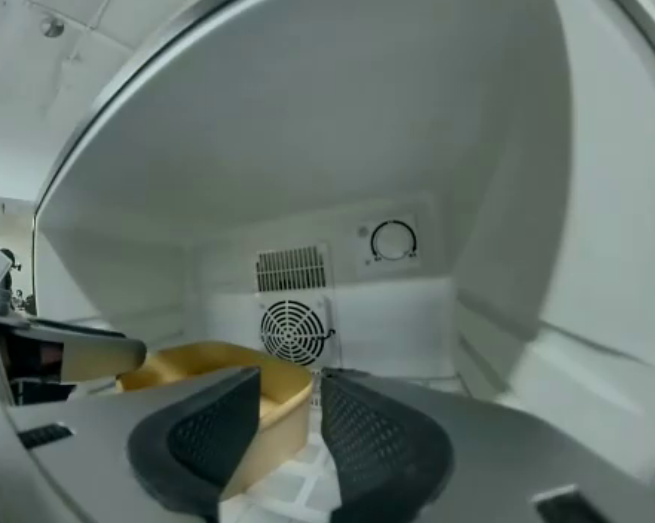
Operator: Please give distance of the surface at (348,109) from the surface at (323,208). [metres]
Robot: 0.16 m
Operator: Which is nearer to the camera, would you say: the surface at (346,256) or the surface at (348,109)?
Robot: The surface at (348,109)
Operator: depth from camera for the surface at (195,257)
[metres]
Robot: 0.30 m
Operator: I need the actual distance from the surface at (346,256) to the surface at (369,309), not the on-screen one. [metres]
Robot: 0.06 m
Operator: distance camera the surface at (377,297)
[metres]
Robot: 0.23 m
Operator: Does the surface at (232,165) fall at a range of less than 0.061 m from the camera? True or false?
Robot: False
